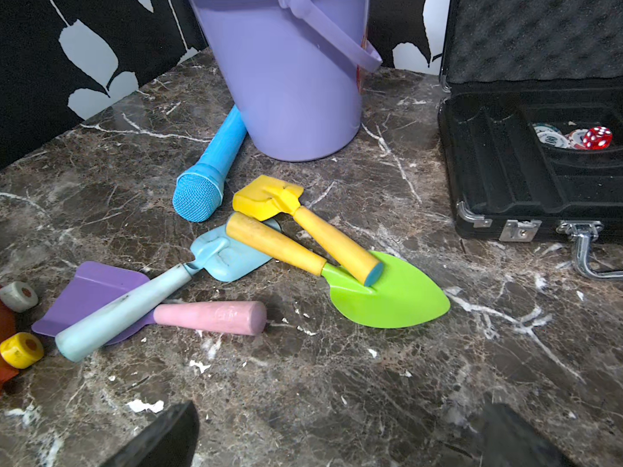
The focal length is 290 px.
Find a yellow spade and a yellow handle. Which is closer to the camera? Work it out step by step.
Yellow spade: at (268, 196), depth ≈ 31.3 cm
Yellow handle: at (245, 229), depth ≈ 27.9 cm
Comparison: 27.9 < 31.3
Answer: yellow handle
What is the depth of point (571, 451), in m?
0.189
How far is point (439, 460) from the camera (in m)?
0.192
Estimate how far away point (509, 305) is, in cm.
25.0
